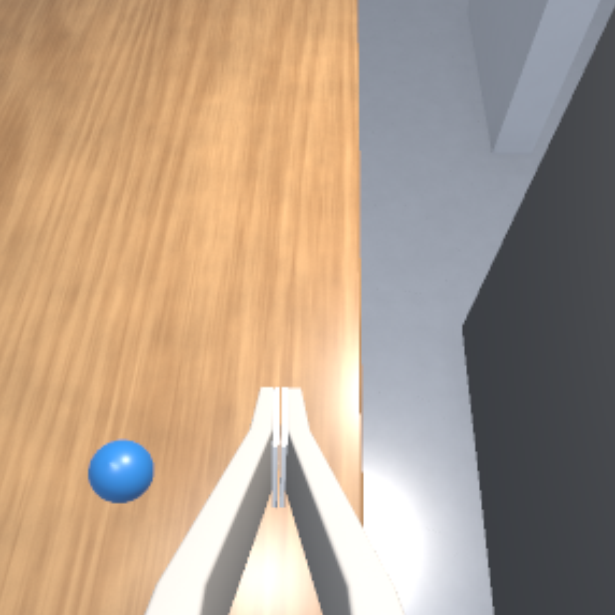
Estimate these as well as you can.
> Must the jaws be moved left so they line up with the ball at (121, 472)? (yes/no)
yes
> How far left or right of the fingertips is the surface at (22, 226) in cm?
left: 23.2 cm
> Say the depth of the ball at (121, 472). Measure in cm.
29.6 cm
